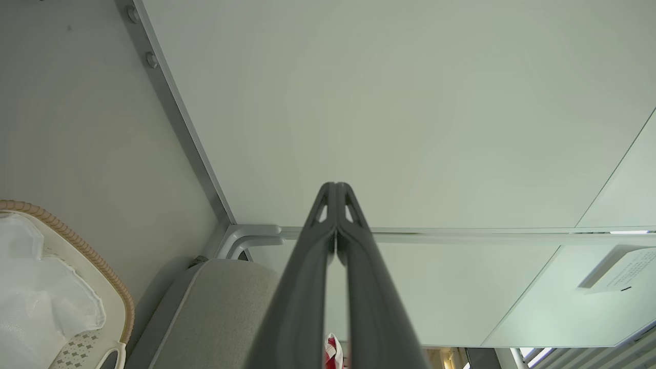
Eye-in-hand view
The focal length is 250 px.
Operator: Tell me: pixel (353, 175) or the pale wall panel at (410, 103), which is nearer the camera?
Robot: The pale wall panel at (410, 103).
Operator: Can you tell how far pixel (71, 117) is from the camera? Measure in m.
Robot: 0.417 meters.
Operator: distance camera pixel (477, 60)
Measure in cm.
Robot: 48.3 centimeters.
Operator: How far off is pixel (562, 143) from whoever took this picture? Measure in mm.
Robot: 564 millimeters.
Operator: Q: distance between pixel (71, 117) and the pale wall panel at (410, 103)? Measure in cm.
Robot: 65.3 centimeters.
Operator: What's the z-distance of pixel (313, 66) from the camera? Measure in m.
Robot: 0.528 meters.
